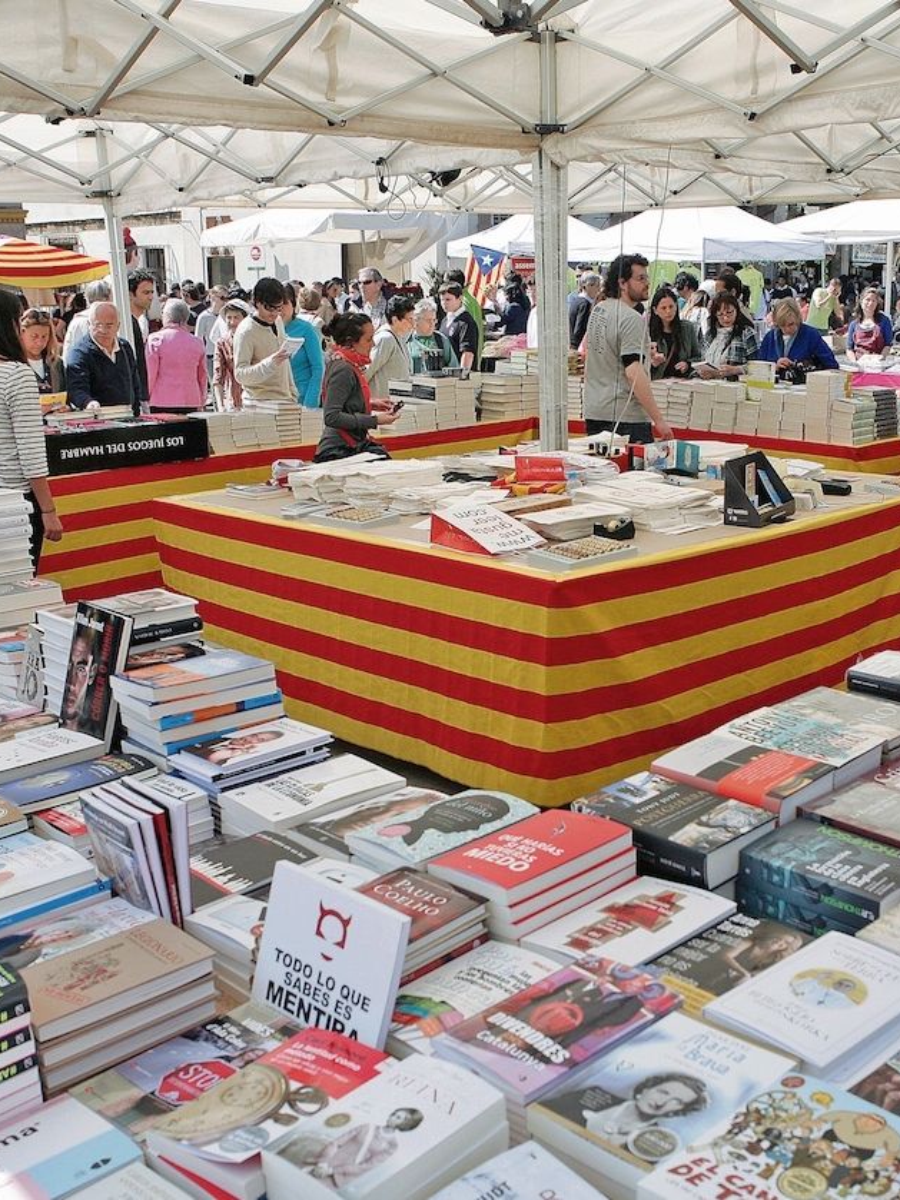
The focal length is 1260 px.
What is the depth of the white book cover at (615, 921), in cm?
196.0
